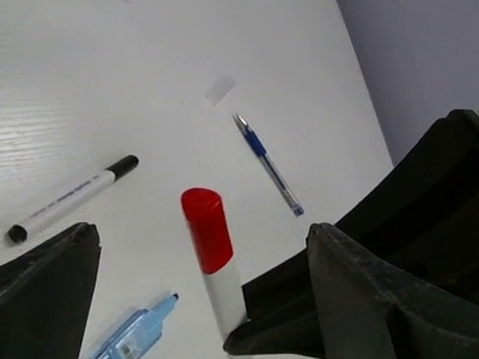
> If someone crossed the bottle at pixel (137, 334) over to the gripper's opposite side, would it move right or left as seen by the camera?
A. left
B. right
B. right
> To centre the black cap at pixel (123, 165) in the frame, would a right or left pan of the camera help?
A. left
B. right
A. left
